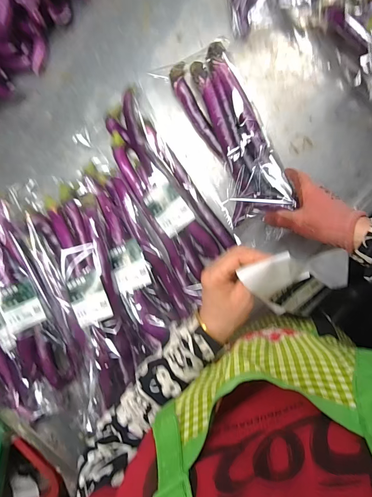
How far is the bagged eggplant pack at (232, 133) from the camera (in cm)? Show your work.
Opposite edges: (210, 43), (293, 209)
Physical span ≈ 31.1 cm
Apparent span = √((293 - 210)² + (209 - 43)²) = 186 px
Focal length ≈ 300 px
Distance = focal length × physical span / apparent span = 300 × 31.1 / 186 = 50.2 cm
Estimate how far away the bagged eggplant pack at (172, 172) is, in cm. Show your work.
Opposite edges: (113, 111), (213, 258)
Physical span ≈ 31.1 cm
Apparent span = √((213 - 113)² + (258 - 111)²) = 178 px
Distance = focal length × physical span / apparent span = 300 × 31.1 / 178 = 52.4 cm
